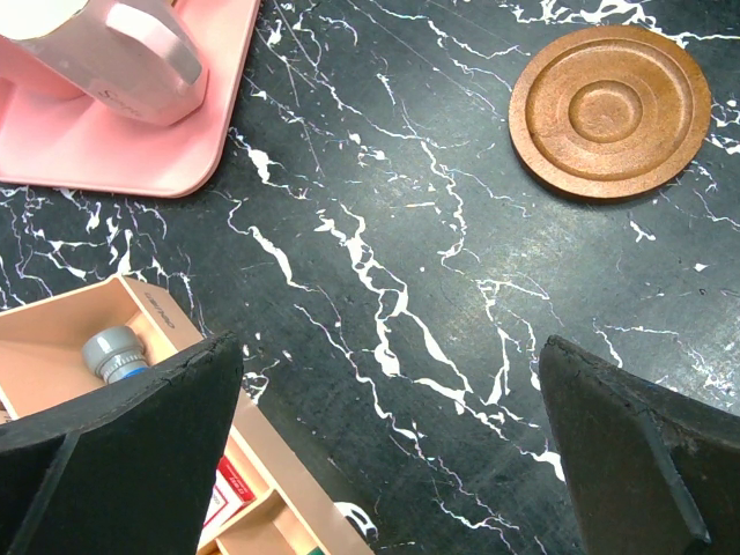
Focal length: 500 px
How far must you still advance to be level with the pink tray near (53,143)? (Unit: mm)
About 248 mm, forward only.
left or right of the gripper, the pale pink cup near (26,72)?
left
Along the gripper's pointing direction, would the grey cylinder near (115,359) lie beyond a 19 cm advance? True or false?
False
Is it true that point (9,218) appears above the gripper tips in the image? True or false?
True.
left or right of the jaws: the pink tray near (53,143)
Left, I think.
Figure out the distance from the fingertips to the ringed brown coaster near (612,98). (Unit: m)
Something like 0.227 m.
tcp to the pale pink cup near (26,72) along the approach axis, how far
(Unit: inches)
Roughly 10.0 in.
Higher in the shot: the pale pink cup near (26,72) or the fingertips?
The pale pink cup near (26,72) is higher in the shot.
